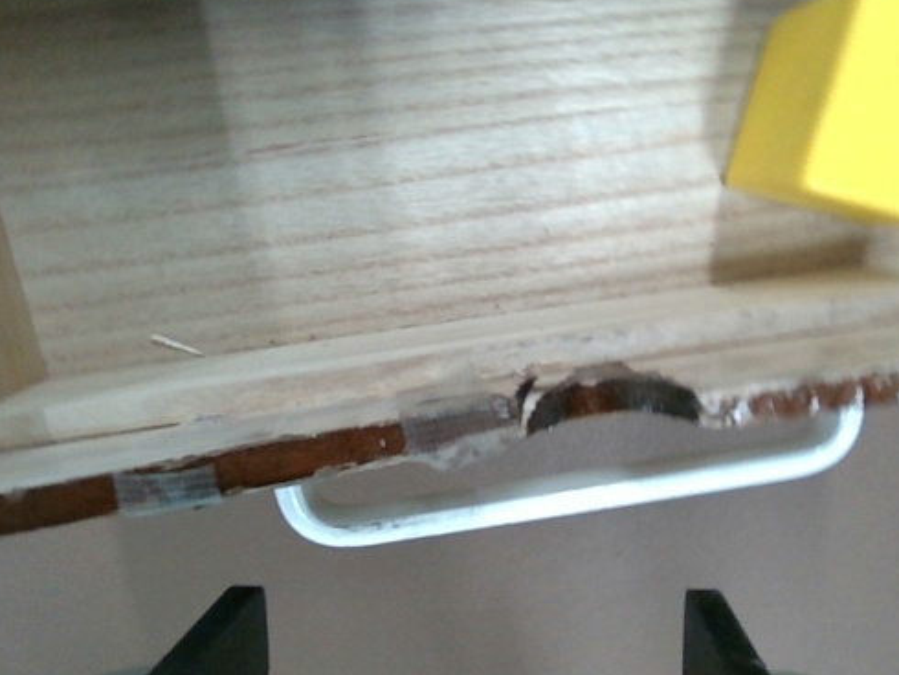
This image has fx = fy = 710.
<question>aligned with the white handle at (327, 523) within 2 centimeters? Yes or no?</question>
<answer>No</answer>
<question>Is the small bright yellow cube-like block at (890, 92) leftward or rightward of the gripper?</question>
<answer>Right</answer>
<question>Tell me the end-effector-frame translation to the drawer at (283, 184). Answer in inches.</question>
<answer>Left by 2.2 inches, then up by 4.3 inches, then forward by 1.8 inches</answer>
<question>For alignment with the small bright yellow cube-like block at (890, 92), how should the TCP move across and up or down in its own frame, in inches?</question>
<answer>Right by 3.8 inches, then up by 4.9 inches</answer>
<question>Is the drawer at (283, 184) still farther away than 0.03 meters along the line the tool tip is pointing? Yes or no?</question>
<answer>Yes</answer>
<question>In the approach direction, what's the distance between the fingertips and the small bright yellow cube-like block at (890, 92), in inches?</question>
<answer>Around 0.4 inches</answer>
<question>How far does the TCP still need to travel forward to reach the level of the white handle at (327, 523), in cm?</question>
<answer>Around 3.1 centimeters</answer>
